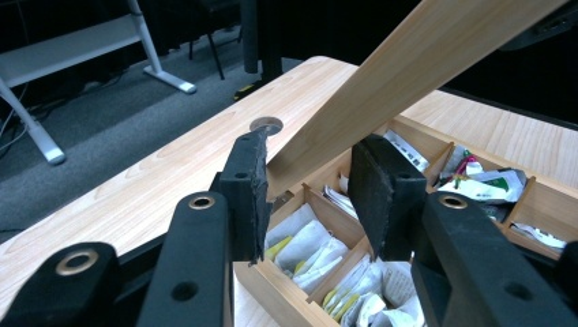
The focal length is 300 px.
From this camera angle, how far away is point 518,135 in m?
0.41

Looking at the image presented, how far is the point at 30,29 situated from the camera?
1517mm

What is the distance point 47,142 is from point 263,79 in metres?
1.13

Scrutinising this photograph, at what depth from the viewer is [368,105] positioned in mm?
75

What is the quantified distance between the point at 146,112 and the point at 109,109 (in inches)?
9.38

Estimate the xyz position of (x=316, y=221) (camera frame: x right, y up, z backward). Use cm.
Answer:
(2.4, -5.0, -25.6)

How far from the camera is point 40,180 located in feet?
4.29

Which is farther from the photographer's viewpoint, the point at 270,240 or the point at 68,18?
the point at 68,18

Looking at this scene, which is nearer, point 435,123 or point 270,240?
point 270,240

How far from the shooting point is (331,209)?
24.1cm

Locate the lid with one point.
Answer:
[411, 75]

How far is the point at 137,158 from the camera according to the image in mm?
1389

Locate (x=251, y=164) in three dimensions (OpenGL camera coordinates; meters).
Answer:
(-0.011, 0.000, -0.086)

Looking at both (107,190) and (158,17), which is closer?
(107,190)

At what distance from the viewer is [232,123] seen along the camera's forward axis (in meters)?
0.46

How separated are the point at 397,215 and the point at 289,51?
1566 mm

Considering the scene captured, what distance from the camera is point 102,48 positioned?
1.68m

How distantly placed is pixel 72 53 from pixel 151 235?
5.753 ft
